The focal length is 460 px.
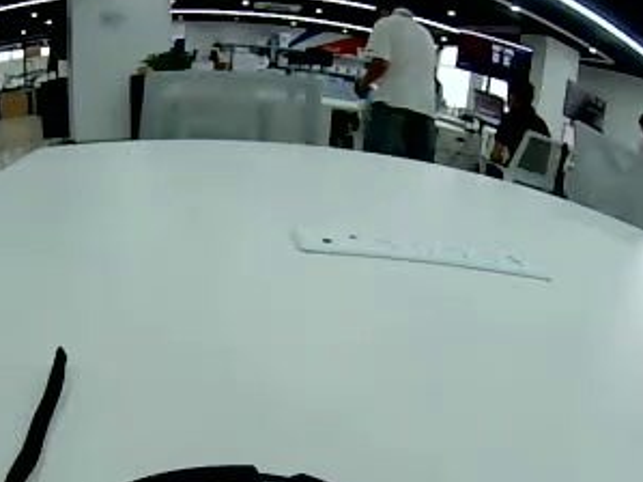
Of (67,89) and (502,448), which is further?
(67,89)

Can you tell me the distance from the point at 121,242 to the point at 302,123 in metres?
0.887

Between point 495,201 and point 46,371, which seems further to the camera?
point 495,201

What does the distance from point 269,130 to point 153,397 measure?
1.050 meters

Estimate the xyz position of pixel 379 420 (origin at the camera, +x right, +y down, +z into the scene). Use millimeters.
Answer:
(32, 90, 220)

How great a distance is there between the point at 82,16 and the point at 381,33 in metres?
3.510

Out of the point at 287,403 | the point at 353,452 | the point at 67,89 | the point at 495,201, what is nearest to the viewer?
the point at 353,452

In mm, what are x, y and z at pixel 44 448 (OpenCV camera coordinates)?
(-125, 88, 161)

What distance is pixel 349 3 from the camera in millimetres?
6181

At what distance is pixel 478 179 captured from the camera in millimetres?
1002

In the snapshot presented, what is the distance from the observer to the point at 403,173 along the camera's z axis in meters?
0.855

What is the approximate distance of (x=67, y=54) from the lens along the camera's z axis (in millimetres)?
4594

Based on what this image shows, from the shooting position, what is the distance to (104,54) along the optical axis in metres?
4.662

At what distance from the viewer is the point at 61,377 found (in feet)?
0.662

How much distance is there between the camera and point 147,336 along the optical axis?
255mm

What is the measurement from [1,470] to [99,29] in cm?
569.5

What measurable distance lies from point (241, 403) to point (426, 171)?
2.604 ft

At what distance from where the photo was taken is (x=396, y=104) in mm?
3362

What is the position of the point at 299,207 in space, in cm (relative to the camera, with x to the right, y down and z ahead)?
(-2.4, -3.9, 53.6)

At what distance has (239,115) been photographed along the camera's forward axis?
1.179m

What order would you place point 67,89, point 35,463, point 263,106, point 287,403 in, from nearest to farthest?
point 35,463
point 287,403
point 263,106
point 67,89

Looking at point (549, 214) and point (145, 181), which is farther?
point (549, 214)

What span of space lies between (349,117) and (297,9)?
3.170 metres
